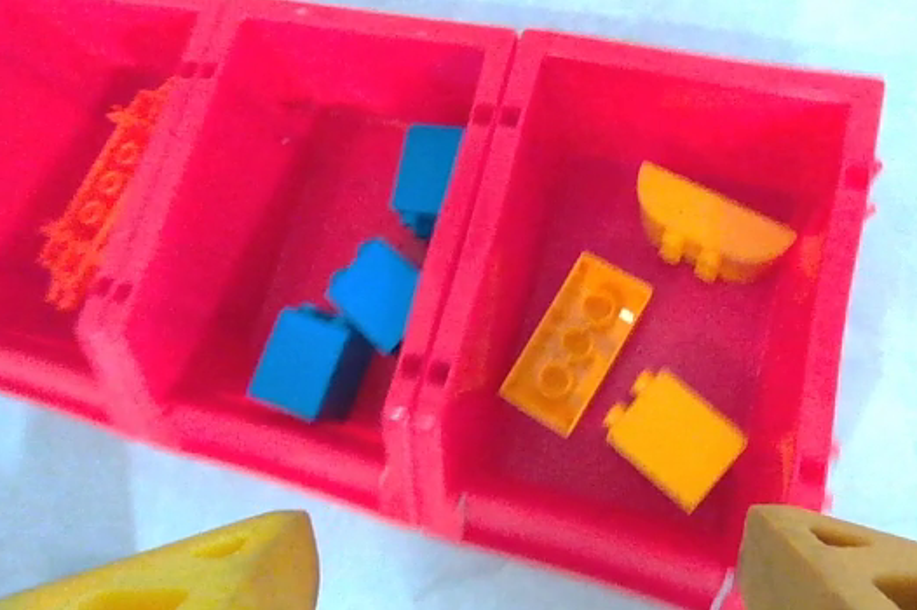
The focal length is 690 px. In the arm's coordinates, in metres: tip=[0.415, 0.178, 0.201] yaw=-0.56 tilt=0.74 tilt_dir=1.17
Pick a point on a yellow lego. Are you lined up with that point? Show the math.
Yellow lego: pixel (556, 373)
Where the gripper would land, going straight down: (591, 502)
Offset right in the image ≈ -0.011 m
Offset up in the image ≈ 0.047 m
Image right, in the arm's axes = (cos(yaw), sin(yaw)) = (cos(-0.56), sin(-0.56)) = (0.847, -0.531)
Image up, in the arm's axes = (-sin(yaw), cos(yaw)) = (0.531, 0.847)
Move = offset right × image right + offset up × image up = -0.011 × (0.847, -0.531) + 0.047 × (0.531, 0.847) = (0.016, 0.046) m
New position = tip + move = (0.415, 0.178) + (0.016, 0.046) = (0.431, 0.224) m
Distance to move = √(0.016² + 0.046²) = 0.049 m
Lined up (within 0.02 m)? 0.049 ≥ 0.02, so no
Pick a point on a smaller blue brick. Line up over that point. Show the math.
Smaller blue brick: pixel (312, 363)
Where the gripper would land, going straight down: (591, 502)
Offset right in the image ≈ -0.107 m
Offset up in the image ≈ 0.053 m
Image right, in the arm's axes = (cos(yaw), sin(yaw)) = (cos(-0.56), sin(-0.56)) = (0.847, -0.531)
Image up, in the arm's axes = (-sin(yaw), cos(yaw)) = (0.531, 0.847)
Move = offset right × image right + offset up × image up = -0.107 × (0.847, -0.531) + 0.053 × (0.531, 0.847) = (-0.062, 0.102) m
New position = tip + move = (0.415, 0.178) + (-0.062, 0.102) = (0.353, 0.280) m
Distance to move = √((-0.062)² + 0.102²) = 0.119 m
Lined up to begin with (within 0.02 m)? 0.119 ≥ 0.02, so no
